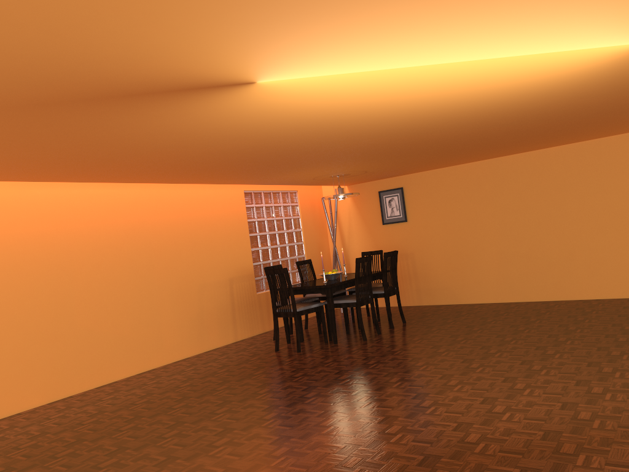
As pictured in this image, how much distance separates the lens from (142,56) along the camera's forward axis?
1.83 metres

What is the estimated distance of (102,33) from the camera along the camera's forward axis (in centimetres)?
161

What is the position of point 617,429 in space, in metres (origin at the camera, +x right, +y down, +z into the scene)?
(1.38, 0.88, 2.48)

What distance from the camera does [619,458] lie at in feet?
7.21

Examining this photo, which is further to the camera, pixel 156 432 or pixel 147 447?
pixel 156 432

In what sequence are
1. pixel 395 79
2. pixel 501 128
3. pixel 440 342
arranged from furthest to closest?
pixel 440 342 > pixel 501 128 > pixel 395 79

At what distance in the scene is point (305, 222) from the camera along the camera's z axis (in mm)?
7450

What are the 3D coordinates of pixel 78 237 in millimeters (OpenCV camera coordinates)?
(-2042, 13, 4722)

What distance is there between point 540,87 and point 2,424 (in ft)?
13.8

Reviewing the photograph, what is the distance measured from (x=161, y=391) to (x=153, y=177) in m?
1.73

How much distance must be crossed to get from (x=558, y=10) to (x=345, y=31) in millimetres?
756

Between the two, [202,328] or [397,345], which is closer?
[397,345]

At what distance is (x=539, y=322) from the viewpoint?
16.6 feet

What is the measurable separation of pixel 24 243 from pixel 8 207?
305 millimetres

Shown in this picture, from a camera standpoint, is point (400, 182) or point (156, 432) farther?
point (400, 182)

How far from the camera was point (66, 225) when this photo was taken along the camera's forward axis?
15.2ft

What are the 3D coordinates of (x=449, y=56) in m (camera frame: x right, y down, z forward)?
(0.56, -0.75, 2.27)

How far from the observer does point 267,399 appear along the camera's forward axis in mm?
3682

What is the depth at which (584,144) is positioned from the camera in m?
5.88

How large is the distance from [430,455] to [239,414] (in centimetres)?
140

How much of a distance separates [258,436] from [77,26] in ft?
7.40

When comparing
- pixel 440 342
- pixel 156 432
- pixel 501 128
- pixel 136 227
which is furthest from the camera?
pixel 136 227

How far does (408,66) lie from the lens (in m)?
2.33
